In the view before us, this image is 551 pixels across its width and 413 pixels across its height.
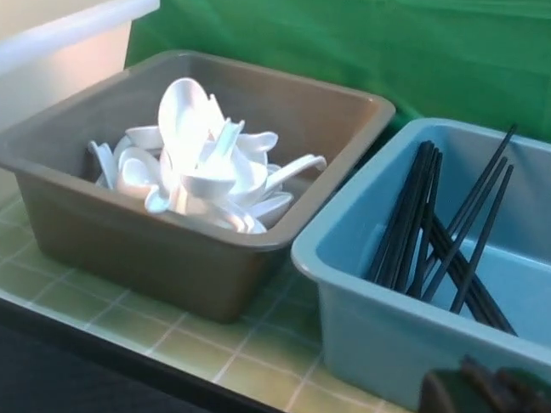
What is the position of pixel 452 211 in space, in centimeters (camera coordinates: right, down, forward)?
(13.9, 0.4, 62.7)

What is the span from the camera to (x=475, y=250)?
545mm

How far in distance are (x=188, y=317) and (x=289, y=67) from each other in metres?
0.270

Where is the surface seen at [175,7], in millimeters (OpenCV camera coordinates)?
(-89, -178, 688)

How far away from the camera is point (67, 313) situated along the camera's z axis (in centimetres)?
48.4

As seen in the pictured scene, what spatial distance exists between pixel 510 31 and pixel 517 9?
0.016 meters

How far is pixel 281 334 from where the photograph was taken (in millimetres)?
495

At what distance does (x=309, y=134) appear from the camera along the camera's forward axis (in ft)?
2.138

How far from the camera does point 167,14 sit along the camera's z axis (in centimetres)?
69.4

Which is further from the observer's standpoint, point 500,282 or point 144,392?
point 500,282

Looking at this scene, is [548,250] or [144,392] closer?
[144,392]

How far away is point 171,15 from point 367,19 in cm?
18.0

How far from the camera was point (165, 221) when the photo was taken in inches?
17.34

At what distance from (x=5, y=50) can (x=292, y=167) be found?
0.219 metres

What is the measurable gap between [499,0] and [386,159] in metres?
0.150

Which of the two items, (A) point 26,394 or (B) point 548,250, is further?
(B) point 548,250

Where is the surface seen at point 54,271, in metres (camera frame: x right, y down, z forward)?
(-0.154, 0.045, 0.526)

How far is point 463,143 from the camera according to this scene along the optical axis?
0.613 m

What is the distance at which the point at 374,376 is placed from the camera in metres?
0.447

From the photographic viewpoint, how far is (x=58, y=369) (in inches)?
16.84

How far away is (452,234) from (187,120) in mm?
208
